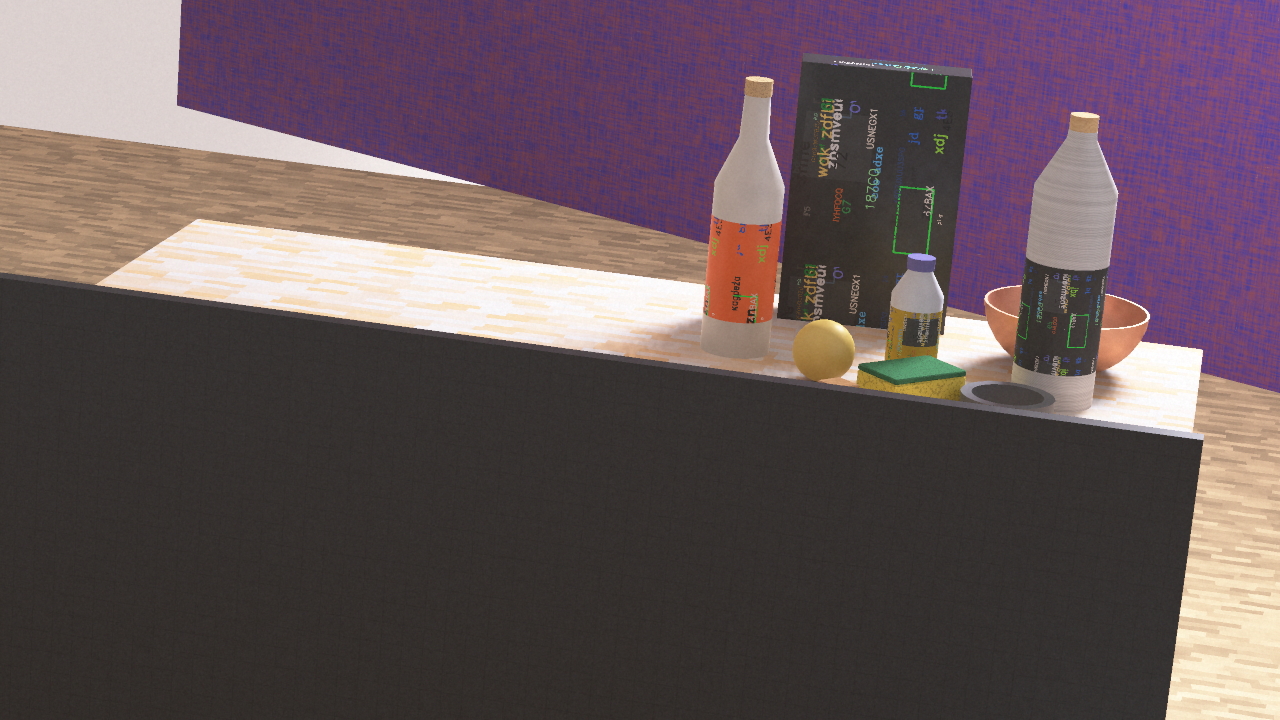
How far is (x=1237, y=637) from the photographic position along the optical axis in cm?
548.8

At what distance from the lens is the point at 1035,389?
3.393m

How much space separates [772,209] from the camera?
346.7cm

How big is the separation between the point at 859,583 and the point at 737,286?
53.2cm

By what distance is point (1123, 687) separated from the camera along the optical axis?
302.1 cm

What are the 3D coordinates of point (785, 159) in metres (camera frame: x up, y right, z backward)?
(0.479, 0.348, -7.715)

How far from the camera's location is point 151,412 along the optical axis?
314.7 cm

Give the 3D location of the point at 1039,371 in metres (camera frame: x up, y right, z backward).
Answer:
(-0.012, 0.421, -3.397)

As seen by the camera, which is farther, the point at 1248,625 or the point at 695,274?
the point at 695,274

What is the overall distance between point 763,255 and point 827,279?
0.203 metres

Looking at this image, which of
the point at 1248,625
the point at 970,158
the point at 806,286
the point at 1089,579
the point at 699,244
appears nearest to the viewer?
the point at 1089,579

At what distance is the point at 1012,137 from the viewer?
288.13 inches

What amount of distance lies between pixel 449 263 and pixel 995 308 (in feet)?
2.205

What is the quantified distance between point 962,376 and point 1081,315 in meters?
0.139

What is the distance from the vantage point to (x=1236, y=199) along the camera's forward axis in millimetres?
6999

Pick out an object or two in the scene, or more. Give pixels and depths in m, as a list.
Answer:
- bottle (1067, 270): 3.362 m

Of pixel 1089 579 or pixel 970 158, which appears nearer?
pixel 1089 579

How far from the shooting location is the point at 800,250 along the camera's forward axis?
3.656 meters
